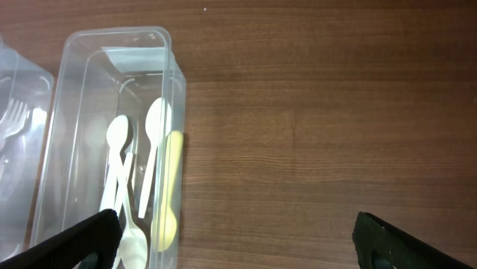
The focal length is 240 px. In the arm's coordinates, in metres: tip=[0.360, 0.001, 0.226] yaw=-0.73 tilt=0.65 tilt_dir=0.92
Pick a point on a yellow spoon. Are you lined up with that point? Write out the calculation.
Yellow spoon: pixel (168, 220)
Spot straight below the gripper: (247, 198)
Gap right in the picture: about -0.102 m
Gap up in the picture: about -0.028 m
Picture right, in the arm's axes = (cos(yaw), sin(yaw)) = (cos(-0.73), sin(-0.73)) = (0.745, -0.667)
Picture up, in the arm's axes = (-sin(yaw), cos(yaw)) = (0.667, 0.745)
Move = gap right * picture right + gap up * picture up = -0.102 * (0.745, -0.667) + (-0.028) * (0.667, 0.745) = (-0.095, 0.047) m
New position = tip + move = (0.360, 0.001) + (-0.095, 0.047) = (0.265, 0.048) m
Distance to move = sqrt((-0.095)^2 + 0.047^2) = 0.106 m
Lined up (within 0.02 m)? 0.106 >= 0.02, so no
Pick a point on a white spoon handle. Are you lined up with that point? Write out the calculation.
White spoon handle: pixel (144, 193)
Spot straight below the gripper: (247, 198)
Gap right in the picture: about -0.143 m
Gap up in the picture: about 0.005 m
Picture right, in the arm's axes = (cos(yaw), sin(yaw)) = (cos(-0.73), sin(-0.73)) = (0.745, -0.667)
Picture up, in the arm's axes = (-sin(yaw), cos(yaw)) = (0.667, 0.745)
Move = gap right * picture right + gap up * picture up = -0.143 * (0.745, -0.667) + 0.005 * (0.667, 0.745) = (-0.103, 0.099) m
New position = tip + move = (0.360, 0.001) + (-0.103, 0.099) = (0.257, 0.100) m
Distance to move = sqrt((-0.103)^2 + 0.099^2) = 0.143 m
Lined up (within 0.02 m)? 0.143 >= 0.02, so no
